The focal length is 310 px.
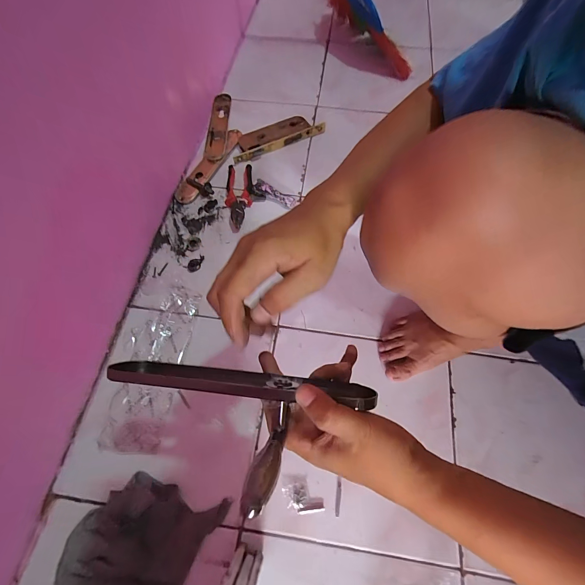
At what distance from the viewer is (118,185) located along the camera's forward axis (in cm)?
68.1

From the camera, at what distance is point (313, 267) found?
0.24 m

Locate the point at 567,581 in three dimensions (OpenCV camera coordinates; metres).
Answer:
(0.174, 0.183, 0.196)

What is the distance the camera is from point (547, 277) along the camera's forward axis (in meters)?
0.18

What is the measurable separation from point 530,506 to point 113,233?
82.7 cm

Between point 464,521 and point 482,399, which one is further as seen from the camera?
point 482,399

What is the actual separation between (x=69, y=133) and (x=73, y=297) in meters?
0.34

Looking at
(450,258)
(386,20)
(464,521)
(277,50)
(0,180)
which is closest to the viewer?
(450,258)

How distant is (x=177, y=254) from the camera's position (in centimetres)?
62.5

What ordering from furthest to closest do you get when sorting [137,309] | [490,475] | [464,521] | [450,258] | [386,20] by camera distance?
[386,20] → [137,309] → [490,475] → [464,521] → [450,258]

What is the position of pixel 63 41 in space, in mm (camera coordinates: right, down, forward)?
(-407, -446, 552)

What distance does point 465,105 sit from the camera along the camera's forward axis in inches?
11.22

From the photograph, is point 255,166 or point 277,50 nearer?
point 255,166

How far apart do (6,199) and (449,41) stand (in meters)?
1.50

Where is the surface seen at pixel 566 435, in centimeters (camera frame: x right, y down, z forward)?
(40.0, 20.8, 45.4)

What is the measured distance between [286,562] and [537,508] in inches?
13.16

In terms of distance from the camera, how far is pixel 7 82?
0.62 metres

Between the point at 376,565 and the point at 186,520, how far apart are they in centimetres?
26.6

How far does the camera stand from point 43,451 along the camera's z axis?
21.61 inches

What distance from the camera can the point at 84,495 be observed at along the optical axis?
1.484 feet

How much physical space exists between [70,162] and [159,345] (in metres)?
0.43

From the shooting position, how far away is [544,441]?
0.46 meters

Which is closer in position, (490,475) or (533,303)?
(533,303)
